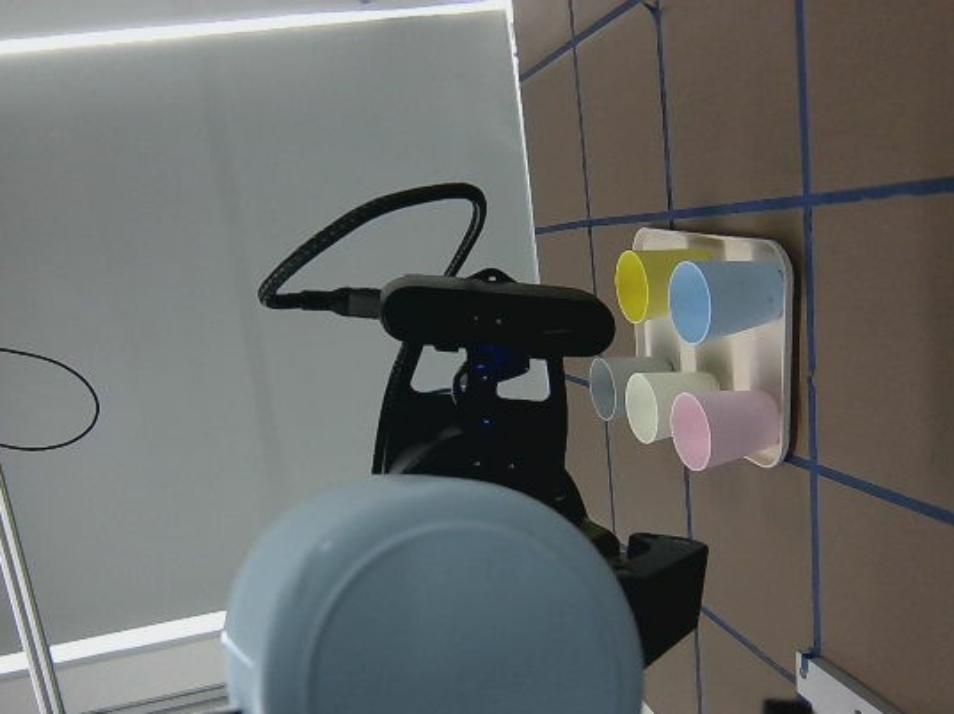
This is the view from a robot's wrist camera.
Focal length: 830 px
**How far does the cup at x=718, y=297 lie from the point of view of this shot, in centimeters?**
72.3

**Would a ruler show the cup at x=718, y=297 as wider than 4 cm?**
yes

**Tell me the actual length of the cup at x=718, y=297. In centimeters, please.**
10.1

